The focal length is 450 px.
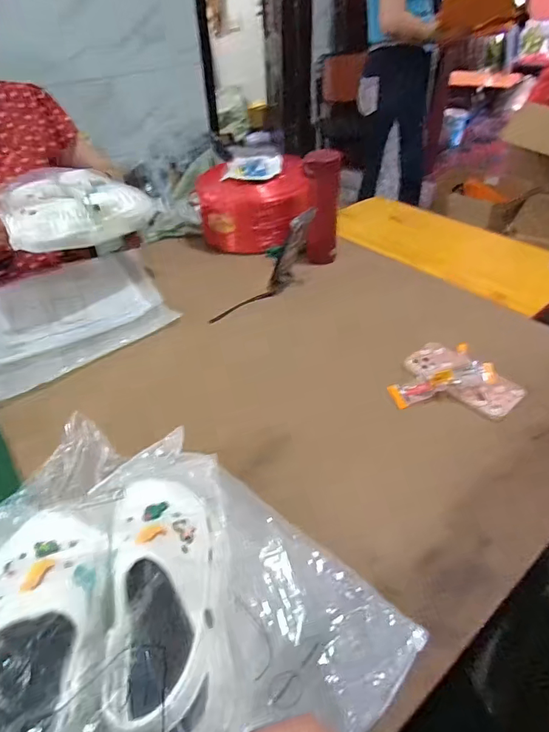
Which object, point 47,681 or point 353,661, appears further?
point 353,661

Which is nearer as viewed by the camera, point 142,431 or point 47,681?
point 47,681

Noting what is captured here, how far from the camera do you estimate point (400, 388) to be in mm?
650

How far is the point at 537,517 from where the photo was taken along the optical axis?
20.13 inches

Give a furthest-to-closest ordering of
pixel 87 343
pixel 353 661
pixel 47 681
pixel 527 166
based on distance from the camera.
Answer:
pixel 527 166 > pixel 87 343 > pixel 353 661 > pixel 47 681

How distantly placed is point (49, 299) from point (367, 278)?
0.600m

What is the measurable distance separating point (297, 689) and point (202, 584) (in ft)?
0.390

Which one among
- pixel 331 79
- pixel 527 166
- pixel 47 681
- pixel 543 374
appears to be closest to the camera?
pixel 47 681

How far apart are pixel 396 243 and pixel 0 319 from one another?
0.843 metres

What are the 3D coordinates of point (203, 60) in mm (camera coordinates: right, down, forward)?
(-362, -1552, 2279)

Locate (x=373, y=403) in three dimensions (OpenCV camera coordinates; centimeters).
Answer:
(13.6, 5.1, 61.6)

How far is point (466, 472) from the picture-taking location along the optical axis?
550 mm

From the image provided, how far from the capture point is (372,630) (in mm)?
426

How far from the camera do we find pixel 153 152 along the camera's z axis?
229.5cm

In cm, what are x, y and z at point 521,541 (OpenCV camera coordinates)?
(27.0, 19.1, 49.0)

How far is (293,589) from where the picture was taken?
452 mm

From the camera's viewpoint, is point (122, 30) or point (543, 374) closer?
point (543, 374)

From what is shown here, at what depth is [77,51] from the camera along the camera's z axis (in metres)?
1.890

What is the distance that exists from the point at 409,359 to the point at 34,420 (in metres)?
0.549

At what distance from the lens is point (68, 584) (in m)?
0.380

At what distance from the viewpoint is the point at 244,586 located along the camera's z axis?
45.6 centimetres

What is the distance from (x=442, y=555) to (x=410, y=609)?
0.224ft

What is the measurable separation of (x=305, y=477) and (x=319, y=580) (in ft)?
0.471
